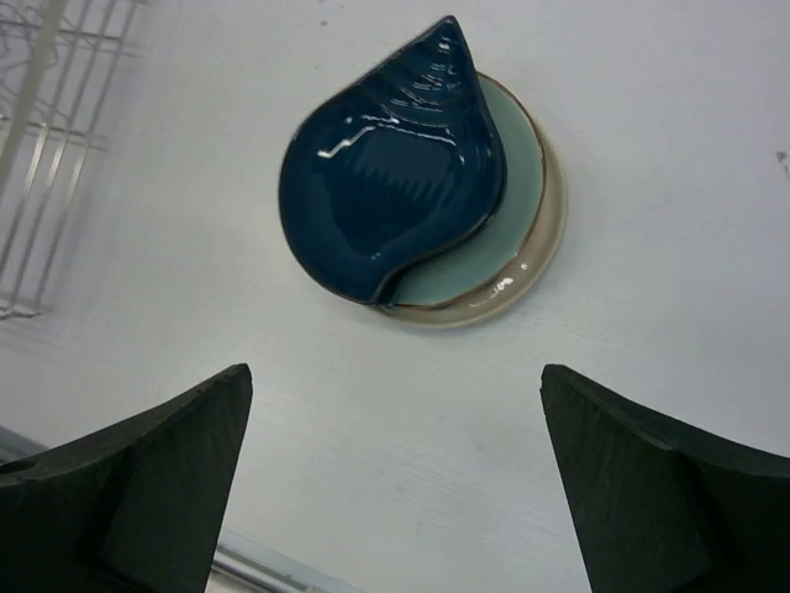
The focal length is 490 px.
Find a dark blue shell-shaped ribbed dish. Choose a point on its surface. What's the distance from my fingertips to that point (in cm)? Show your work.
Where the fingertips would meet: pixel (394, 376), depth ~ 14.9 cm
Dark blue shell-shaped ribbed dish: pixel (393, 176), depth ~ 35.2 cm
Ahead = object depth - fingertip depth = 35.2 - 14.9 = 20.3 cm
Right of the fingertips ~ -0.4 cm
Down from the fingertips ~ -11.3 cm
Total distance = sqrt(ahead**2 + right**2 + down**2) = sqrt(20.3**2 + (-0.4)**2 + (-11.3)**2) = 23.2 cm
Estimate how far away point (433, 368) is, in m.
0.409
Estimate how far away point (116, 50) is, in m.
0.518
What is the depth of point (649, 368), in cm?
37.5
